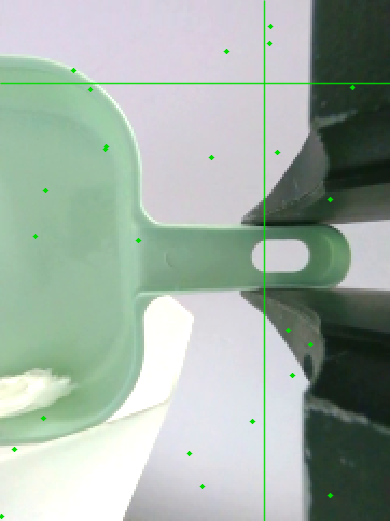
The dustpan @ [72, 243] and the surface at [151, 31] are 0.307 m apart.
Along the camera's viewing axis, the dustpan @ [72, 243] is 0.129 m out.
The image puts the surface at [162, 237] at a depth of 0.118 m.
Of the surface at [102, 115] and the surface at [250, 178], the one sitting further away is the surface at [250, 178].
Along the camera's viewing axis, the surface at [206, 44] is 0.325 m out.
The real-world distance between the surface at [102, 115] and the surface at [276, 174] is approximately 0.243 m.
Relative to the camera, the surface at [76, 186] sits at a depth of 0.128 m.
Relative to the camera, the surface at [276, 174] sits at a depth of 0.332 m.
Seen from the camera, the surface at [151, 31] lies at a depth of 0.333 m.
